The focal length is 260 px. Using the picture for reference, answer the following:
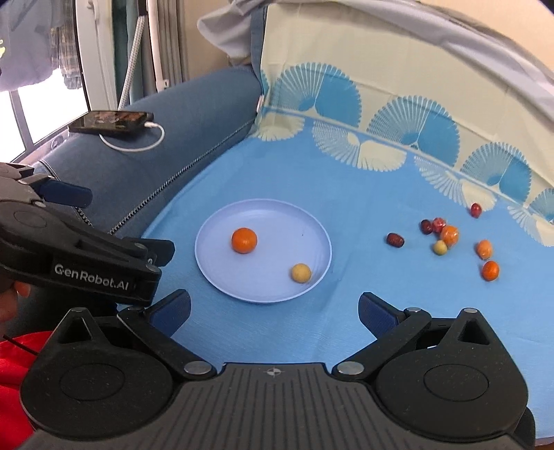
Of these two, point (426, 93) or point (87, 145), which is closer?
point (87, 145)

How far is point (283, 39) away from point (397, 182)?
1.662 feet

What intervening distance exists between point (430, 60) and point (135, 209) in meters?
0.76

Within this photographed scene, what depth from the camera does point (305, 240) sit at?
40.6 centimetres

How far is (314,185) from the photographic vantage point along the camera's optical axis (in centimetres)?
52.2

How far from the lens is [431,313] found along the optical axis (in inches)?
12.63

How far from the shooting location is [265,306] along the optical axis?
32.5 cm

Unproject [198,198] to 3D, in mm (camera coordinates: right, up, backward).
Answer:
(-143, 61, -460)

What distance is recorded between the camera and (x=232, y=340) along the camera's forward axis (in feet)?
0.95

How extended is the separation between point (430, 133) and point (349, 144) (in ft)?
0.78

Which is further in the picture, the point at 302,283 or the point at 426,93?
the point at 426,93

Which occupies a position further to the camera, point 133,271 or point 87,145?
point 87,145

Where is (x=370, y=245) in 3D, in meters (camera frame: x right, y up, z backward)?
(0.158, -0.022, -0.414)

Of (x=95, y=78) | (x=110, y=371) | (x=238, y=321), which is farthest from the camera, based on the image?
(x=95, y=78)

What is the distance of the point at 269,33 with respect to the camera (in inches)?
23.25

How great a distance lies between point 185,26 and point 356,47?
0.77 m

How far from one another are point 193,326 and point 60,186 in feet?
0.74

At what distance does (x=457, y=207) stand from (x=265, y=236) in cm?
45.8

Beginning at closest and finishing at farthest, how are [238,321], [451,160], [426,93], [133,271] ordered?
[133,271] < [238,321] < [426,93] < [451,160]

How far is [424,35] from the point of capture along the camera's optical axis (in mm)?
430

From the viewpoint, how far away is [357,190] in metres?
0.52

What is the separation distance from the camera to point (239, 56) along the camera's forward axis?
684 millimetres

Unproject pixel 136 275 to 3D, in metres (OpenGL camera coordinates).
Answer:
(-0.065, -0.020, -0.107)
